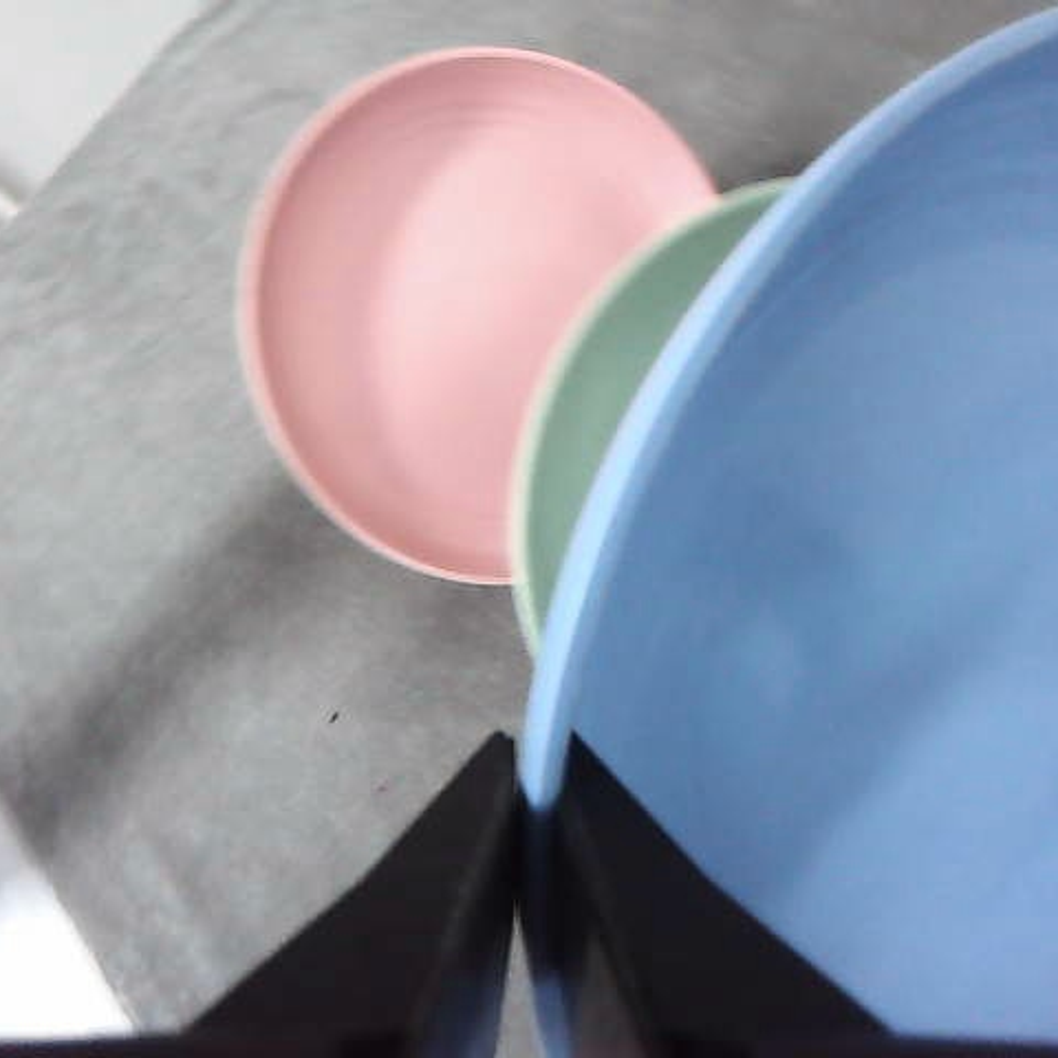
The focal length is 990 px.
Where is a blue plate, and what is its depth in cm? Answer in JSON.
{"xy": [880, 629], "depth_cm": 16.0}
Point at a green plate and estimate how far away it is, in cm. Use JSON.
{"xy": [611, 347], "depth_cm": 28.4}
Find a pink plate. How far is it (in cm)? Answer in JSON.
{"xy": [439, 221], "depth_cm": 38.7}
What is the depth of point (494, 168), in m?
0.385
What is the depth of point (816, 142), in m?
0.472
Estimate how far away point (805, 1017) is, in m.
0.067
